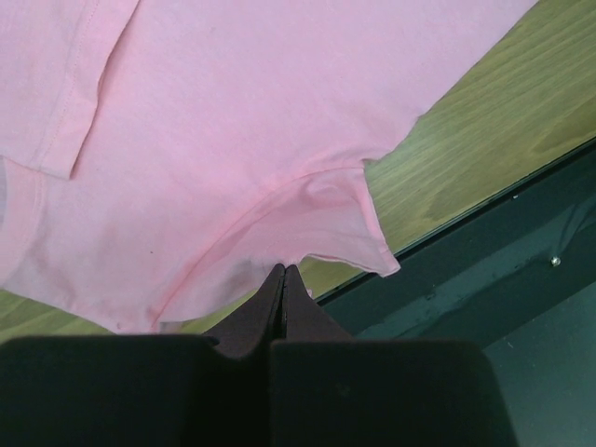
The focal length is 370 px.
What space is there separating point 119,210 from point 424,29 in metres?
0.249

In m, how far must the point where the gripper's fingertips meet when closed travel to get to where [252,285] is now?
0.119

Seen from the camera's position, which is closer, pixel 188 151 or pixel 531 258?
pixel 188 151

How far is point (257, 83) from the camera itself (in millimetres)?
246

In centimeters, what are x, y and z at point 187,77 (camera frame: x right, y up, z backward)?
(-7.3, 9.8, -23.6)

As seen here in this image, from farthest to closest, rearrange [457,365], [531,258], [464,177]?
[531,258], [464,177], [457,365]

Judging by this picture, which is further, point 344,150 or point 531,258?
point 531,258

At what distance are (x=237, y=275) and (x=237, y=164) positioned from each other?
0.257 feet

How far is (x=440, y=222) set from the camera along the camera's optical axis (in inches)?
11.86

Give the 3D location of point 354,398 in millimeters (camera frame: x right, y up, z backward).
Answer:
(4, -14, -30)

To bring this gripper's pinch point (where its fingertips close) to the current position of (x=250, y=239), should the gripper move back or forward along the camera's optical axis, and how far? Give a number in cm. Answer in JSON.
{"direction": "forward", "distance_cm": 11.1}

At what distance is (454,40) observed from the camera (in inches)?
10.42

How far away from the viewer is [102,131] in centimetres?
23.3

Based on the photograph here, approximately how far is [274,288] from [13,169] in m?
0.215

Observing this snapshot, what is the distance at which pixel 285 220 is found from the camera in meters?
0.263

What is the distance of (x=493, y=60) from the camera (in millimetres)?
274

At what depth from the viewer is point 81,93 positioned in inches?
8.84

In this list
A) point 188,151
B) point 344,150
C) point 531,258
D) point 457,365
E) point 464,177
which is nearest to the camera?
point 457,365

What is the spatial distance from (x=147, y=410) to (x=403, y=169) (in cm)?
27.7

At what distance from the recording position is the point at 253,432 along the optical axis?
6.6cm

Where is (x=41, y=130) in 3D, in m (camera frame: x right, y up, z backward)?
(-0.162, 0.061, -0.226)

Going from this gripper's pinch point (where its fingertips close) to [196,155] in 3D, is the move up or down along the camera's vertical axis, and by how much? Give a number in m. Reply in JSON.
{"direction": "up", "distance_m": 0.068}

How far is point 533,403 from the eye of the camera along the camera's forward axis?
14.54 inches

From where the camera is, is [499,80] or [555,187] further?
[555,187]

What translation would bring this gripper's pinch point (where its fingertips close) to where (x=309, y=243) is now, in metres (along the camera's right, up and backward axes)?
(0.013, 0.008, -0.104)

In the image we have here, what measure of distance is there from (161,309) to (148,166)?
0.353ft

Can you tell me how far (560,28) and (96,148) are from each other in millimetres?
350
